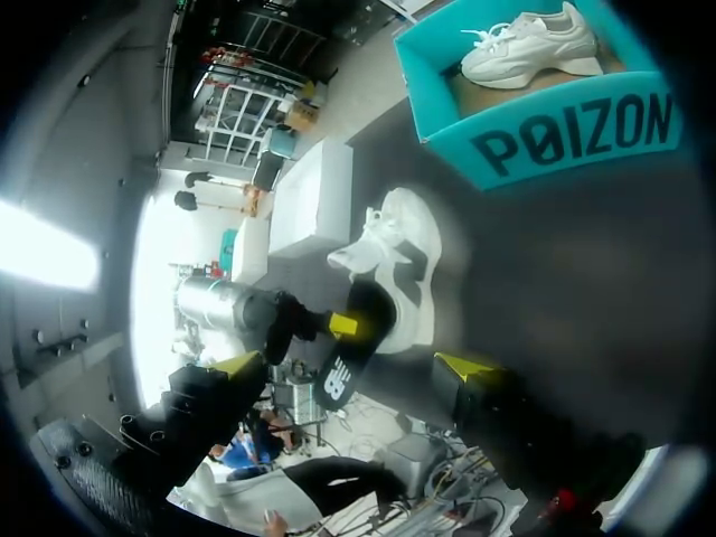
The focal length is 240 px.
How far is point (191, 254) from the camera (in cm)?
377.7
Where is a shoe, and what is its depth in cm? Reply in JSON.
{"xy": [398, 246], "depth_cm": 36.2}
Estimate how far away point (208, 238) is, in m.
3.99
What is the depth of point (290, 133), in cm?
343.8
